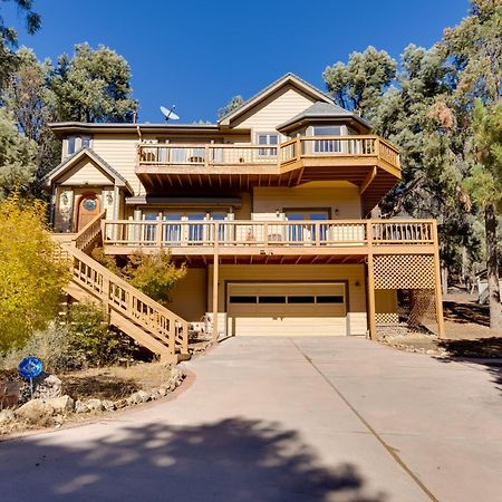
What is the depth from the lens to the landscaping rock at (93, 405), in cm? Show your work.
Edges: (86, 404), (102, 404)
True size across the view ≈ 21.6 cm
Size in the image = 102 - 86 = 16 px
Focal length ≈ 390 px
Distance = focal length · true size / size in the image = 390 · 21.6 / 16 = 526.5 cm
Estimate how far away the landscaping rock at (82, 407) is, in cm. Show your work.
Edges: (74, 408), (89, 408)
True size across the view ≈ 19.0 cm
Size in the image = 89 - 74 = 15 px
Distance = focal length · true size / size in the image = 390 · 19.0 / 15 = 494.0 cm
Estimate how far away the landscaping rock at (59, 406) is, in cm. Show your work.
Edges: (45, 402), (74, 402)
True size across the view ≈ 36.3 cm
Size in the image = 74 - 45 = 29 px
Distance = focal length · true size / size in the image = 390 · 36.3 / 29 = 488.2 cm
